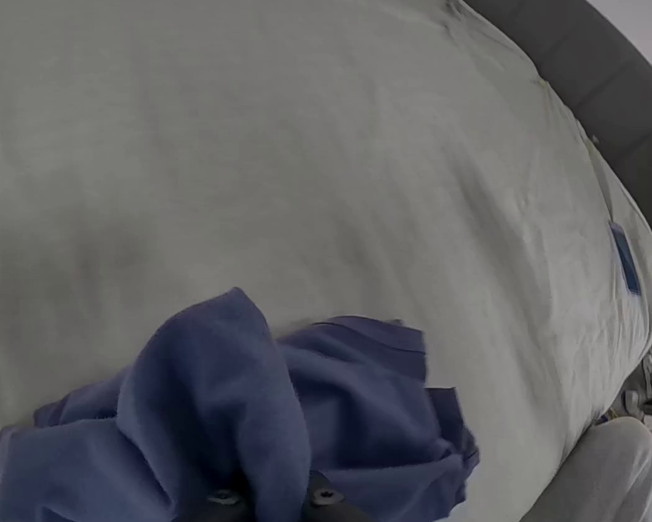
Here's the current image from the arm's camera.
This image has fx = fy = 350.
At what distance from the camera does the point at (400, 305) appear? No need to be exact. 11 in
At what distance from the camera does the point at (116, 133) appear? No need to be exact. 9 in
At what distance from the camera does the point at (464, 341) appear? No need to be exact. 11 in
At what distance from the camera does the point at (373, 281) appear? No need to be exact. 11 in
